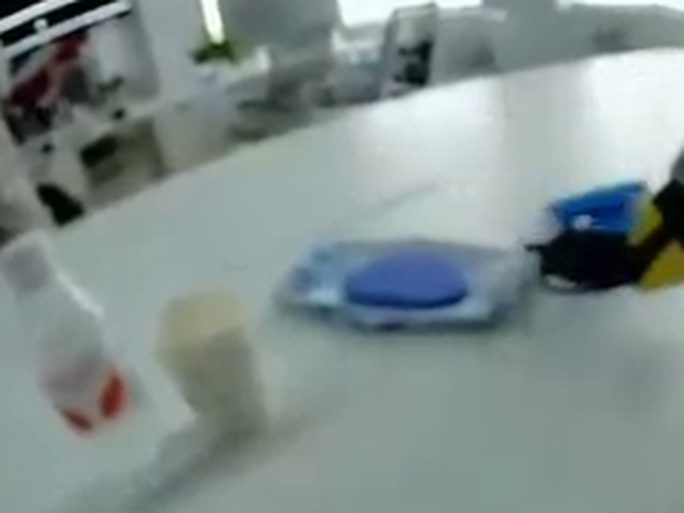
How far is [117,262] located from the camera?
725 mm

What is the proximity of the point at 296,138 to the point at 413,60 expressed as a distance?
1610mm

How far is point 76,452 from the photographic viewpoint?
37.4cm

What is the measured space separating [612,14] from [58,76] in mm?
5192

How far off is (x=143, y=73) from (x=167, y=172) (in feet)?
9.512

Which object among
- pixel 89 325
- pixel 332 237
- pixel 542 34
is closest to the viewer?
pixel 89 325

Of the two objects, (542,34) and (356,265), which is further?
(542,34)

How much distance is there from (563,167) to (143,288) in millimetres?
542

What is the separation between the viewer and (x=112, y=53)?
17.458ft

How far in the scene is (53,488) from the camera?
34.1 centimetres

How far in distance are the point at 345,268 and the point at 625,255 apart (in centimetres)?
26.1

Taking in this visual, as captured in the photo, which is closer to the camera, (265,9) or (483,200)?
(483,200)

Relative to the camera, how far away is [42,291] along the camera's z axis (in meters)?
0.271

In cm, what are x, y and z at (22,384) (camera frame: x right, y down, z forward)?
(-33.7, 11.3, 49.2)

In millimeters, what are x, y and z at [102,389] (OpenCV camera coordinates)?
(-139, 69, 286)

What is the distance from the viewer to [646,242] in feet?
0.965

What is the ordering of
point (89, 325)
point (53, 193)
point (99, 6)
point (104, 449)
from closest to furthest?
point (89, 325) < point (104, 449) < point (53, 193) < point (99, 6)

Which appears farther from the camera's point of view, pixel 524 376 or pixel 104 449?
pixel 104 449

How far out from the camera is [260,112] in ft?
10.297

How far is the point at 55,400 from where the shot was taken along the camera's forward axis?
27.9 centimetres

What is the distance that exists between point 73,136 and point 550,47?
8.935ft

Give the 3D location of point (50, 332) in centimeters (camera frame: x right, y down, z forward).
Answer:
(-16.1, 3.4, 27.0)

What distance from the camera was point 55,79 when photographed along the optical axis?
16.791 feet
